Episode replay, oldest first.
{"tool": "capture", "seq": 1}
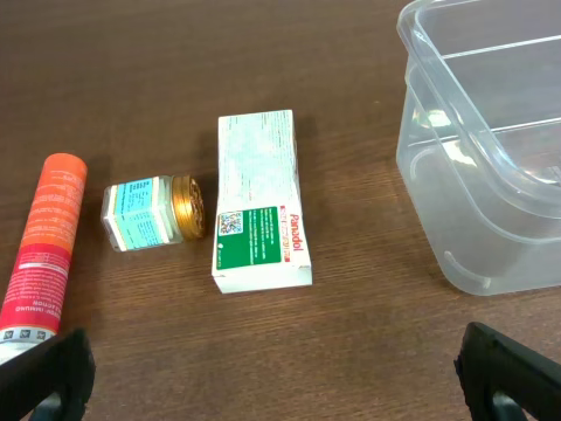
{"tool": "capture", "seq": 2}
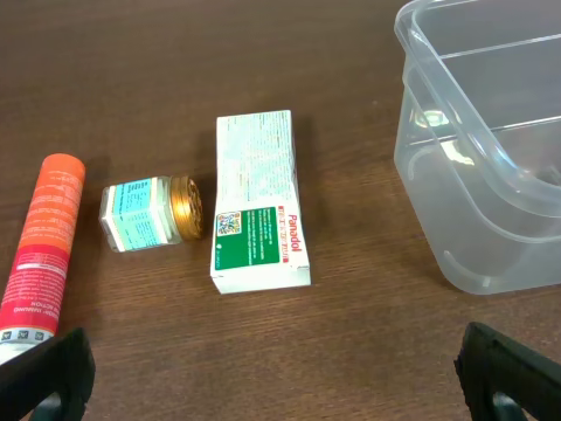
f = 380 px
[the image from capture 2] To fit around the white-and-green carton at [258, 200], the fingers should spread 1.9 inches.
